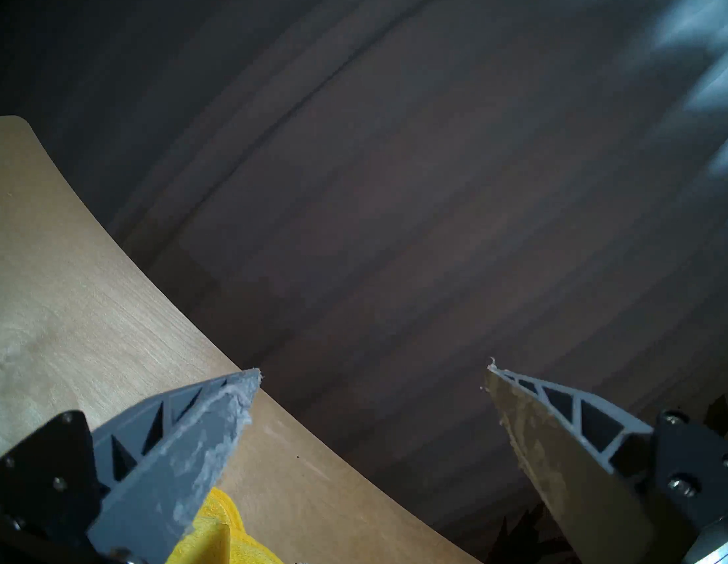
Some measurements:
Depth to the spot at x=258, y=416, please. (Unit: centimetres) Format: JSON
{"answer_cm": 36.0}
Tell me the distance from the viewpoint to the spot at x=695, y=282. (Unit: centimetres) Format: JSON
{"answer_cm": 84.8}
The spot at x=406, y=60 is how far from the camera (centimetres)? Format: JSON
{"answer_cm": 74.0}
